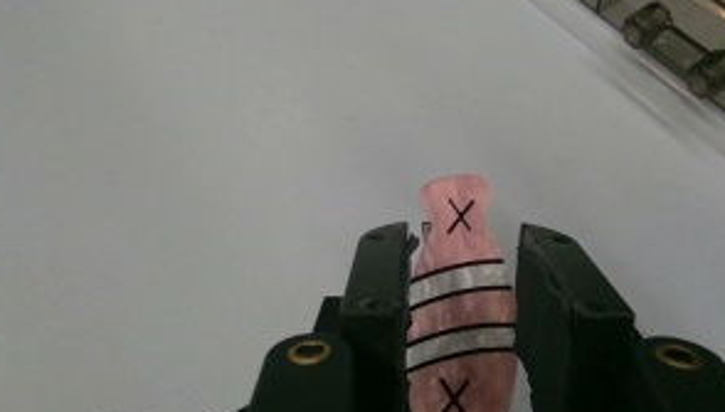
Q: Who's farther from the camera here, the surface at (600,114) or the pink striped clip located at (457,324)?
A: the surface at (600,114)
Q: the depth at the surface at (161,55)? In mm, please.
A: 205 mm
Q: The surface at (524,334) — depth? In mm, please.
A: 84 mm
Q: Estimate the camera's range to the surface at (284,220). In mm, please.
A: 162 mm
Q: Depth reading at the surface at (159,326)? In mm, please.
A: 153 mm
Q: is the surface at (334,373) nearer to camera compared to the surface at (452,238)
Reply YES or NO.
A: YES
